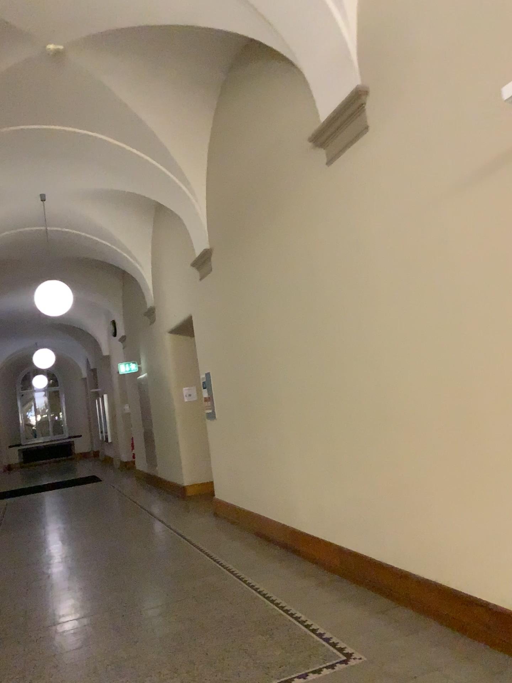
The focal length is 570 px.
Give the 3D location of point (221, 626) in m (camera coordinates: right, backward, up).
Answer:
(-0.21, -3.60, -1.86)

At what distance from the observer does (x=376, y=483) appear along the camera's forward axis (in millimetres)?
3863

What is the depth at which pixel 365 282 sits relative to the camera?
3777mm

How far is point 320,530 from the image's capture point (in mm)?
4656

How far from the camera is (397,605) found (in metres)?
3.60

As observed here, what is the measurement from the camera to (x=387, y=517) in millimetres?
3771

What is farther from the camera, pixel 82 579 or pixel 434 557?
pixel 82 579

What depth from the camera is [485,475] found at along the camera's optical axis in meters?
2.91

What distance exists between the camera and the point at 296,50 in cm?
395

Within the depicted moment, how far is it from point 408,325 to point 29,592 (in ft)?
12.2

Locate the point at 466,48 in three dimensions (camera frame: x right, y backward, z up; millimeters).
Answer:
(1042, -2783, 1406)

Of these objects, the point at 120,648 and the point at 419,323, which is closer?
the point at 419,323

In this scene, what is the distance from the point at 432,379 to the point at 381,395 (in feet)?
1.78

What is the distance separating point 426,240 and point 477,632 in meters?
2.12

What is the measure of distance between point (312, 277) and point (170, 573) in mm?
2758

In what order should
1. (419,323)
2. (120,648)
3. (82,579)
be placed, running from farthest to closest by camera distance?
(82,579)
(120,648)
(419,323)

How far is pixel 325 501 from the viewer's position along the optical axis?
4547 millimetres

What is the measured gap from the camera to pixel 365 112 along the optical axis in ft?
11.9

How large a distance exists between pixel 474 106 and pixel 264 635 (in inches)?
124

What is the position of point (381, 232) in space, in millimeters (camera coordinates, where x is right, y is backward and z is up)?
(796, -3562, 641)

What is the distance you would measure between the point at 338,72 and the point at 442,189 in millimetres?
1418

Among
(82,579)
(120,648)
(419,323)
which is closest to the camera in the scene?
(419,323)
